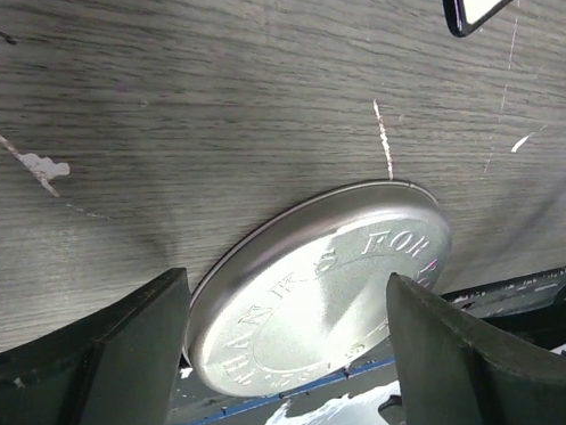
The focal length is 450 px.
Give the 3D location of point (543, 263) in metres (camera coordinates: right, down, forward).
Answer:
(0.204, 0.040, 0.341)

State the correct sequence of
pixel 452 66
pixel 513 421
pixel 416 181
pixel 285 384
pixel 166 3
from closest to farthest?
pixel 513 421 → pixel 166 3 → pixel 452 66 → pixel 416 181 → pixel 285 384

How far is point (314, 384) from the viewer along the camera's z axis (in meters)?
0.288

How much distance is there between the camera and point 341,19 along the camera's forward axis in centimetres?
11.7

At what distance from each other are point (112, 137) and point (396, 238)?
0.117 metres

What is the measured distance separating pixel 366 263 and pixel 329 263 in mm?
20

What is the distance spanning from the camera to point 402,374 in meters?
0.123

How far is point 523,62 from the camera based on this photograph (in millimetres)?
161

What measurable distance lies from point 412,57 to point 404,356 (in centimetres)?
8.8

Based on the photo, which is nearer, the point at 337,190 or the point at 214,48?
the point at 214,48

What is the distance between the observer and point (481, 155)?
0.632 feet

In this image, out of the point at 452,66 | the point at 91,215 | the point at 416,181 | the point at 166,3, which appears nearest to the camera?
the point at 166,3

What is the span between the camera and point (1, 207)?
0.366 feet

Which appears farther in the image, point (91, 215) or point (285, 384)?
point (285, 384)

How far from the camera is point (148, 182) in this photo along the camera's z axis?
126 mm

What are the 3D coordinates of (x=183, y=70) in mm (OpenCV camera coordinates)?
(-24, -34, 108)

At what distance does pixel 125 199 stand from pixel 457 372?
3.74 inches

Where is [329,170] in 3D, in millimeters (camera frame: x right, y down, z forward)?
(16, -15, 155)

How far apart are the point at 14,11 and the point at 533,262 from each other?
1.140 ft

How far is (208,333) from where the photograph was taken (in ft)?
0.559

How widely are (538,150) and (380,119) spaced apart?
0.362 ft

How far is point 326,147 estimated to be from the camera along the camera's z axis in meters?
0.147

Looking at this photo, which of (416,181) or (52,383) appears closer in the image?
(52,383)
